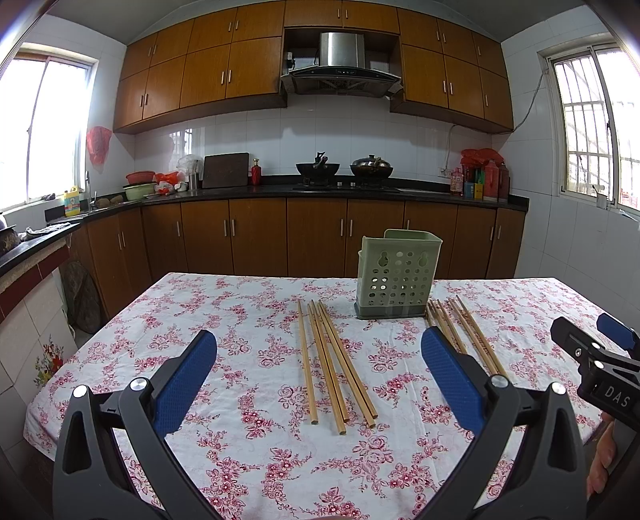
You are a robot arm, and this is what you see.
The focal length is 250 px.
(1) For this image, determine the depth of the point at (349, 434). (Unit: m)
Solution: 0.191 m
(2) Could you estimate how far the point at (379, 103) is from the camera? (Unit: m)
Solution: 1.712 m
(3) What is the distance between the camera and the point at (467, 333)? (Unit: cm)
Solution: 33.8 cm
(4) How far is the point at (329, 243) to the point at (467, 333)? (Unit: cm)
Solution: 122.3 cm
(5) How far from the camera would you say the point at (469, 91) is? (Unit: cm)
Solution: 132.8 cm
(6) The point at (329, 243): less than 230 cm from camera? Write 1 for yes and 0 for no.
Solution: 1
